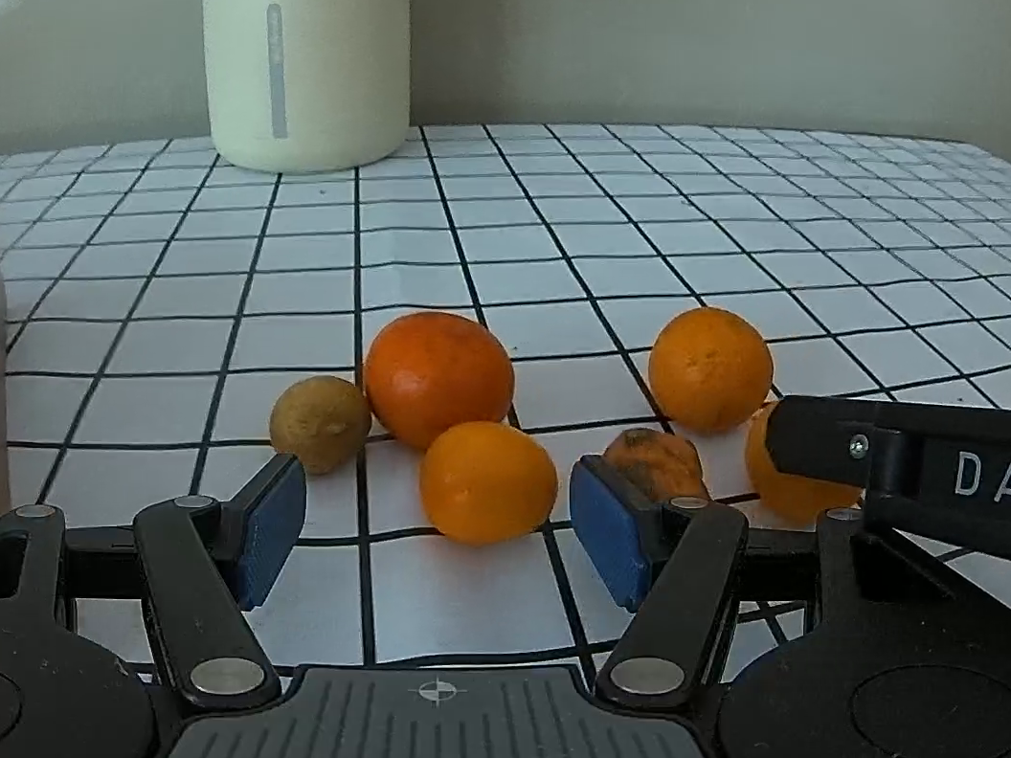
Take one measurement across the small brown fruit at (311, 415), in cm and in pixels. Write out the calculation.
Real size ≈ 2.5 cm
Edges: (282, 394), (358, 448)
Size in pixels = sqrt((358 - 282)^2 + (448 - 394)^2) = 93 px
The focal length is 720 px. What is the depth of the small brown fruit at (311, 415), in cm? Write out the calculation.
Depth = focal length * real size / size in pixels = 720 * 2.5 / 93 = 19.4 cm
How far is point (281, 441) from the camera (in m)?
0.187
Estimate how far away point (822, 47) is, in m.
0.554
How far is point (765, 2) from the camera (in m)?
0.535
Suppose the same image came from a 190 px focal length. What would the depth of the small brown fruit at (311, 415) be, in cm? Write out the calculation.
Depth = focal length * real size / size in pixels = 190 * 2.5 / 93 = 5.1 cm
